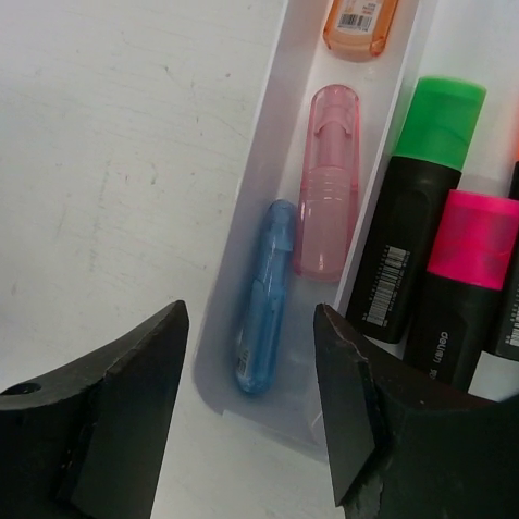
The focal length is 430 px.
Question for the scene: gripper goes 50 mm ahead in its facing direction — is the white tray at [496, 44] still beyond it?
Yes
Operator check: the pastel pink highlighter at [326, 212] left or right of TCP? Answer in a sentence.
In this image, the pastel pink highlighter at [326, 212] sits on the gripper's right.
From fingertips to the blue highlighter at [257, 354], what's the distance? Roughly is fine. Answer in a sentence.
The straight-line distance between the gripper tips and the blue highlighter at [257, 354] is 39 mm.
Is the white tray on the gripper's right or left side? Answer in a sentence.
With the gripper as reference, the white tray sits to the right.
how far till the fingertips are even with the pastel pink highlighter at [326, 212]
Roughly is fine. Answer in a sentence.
Ignoring sideways offset, the pastel pink highlighter at [326, 212] is ahead of the fingertips along the tool axis by 51 mm.
